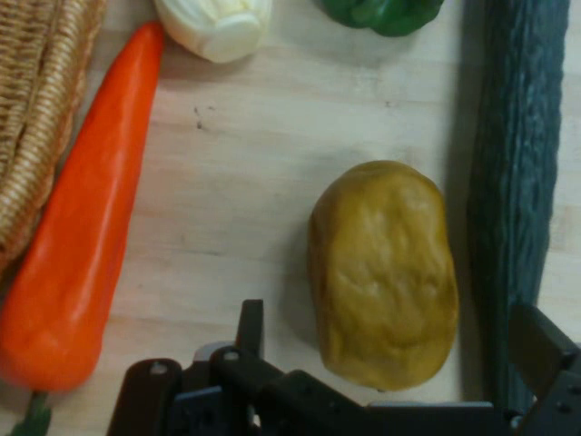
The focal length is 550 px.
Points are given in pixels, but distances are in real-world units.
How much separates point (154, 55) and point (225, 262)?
0.345 feet

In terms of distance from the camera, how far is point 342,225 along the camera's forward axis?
219 mm

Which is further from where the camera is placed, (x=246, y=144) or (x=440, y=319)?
(x=246, y=144)

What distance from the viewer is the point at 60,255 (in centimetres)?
22.6

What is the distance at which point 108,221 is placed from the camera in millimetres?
233

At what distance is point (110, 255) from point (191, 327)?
0.054m

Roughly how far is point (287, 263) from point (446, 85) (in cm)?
12.7

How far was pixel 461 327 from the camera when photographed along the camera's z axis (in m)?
0.264

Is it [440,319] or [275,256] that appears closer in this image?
[440,319]

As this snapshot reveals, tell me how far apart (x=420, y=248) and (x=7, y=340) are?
163 millimetres

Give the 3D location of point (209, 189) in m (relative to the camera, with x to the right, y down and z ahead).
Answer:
(-0.041, -0.014, 0.277)

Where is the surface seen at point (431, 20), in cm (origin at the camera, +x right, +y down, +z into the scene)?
(7.2, -10.2, 28.5)

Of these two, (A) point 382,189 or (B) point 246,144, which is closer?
(A) point 382,189

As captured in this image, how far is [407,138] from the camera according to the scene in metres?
0.285

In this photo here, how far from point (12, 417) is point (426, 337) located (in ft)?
0.610

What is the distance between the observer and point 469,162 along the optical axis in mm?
282

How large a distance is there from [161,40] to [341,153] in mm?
106

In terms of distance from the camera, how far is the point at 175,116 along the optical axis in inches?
11.20

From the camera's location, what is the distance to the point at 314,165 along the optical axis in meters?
0.281

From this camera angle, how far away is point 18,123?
0.797 feet

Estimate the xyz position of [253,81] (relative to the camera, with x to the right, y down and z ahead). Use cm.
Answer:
(-2.0, -7.2, 29.0)
